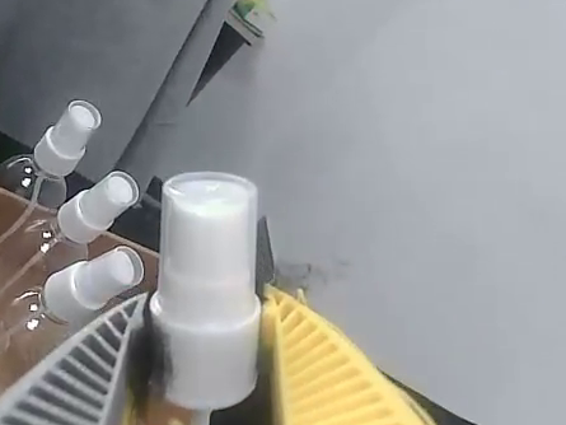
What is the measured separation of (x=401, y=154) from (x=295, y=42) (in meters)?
0.580

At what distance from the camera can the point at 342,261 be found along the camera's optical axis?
4.224 feet

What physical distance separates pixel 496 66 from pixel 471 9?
18.0cm

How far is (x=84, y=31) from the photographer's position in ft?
2.048

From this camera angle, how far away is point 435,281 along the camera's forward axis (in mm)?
1103

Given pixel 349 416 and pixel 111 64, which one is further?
pixel 111 64

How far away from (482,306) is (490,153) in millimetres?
290

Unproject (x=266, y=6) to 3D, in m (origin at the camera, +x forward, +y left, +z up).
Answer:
(1.791, 0.052, 0.637)

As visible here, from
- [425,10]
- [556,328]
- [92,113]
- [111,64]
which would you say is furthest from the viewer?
[425,10]

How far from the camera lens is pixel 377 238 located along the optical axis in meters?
1.242

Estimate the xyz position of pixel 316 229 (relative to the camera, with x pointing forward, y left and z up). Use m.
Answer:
(1.391, -0.078, -0.041)

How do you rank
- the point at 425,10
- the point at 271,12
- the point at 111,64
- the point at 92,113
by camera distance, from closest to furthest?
1. the point at 92,113
2. the point at 111,64
3. the point at 425,10
4. the point at 271,12

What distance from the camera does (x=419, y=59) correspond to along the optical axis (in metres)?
1.342

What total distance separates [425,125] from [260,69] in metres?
0.654

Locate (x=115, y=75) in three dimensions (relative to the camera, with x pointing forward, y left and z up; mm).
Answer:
(660, 196, 160)

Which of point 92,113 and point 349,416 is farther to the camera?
point 92,113

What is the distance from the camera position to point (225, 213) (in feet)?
0.357

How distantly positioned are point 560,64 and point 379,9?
540 millimetres

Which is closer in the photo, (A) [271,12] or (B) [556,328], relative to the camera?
(B) [556,328]

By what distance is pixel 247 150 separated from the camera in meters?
1.692

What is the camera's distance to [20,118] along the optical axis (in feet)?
2.157

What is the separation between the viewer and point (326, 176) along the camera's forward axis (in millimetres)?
1431

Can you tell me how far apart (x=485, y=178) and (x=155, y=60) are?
27.20 inches
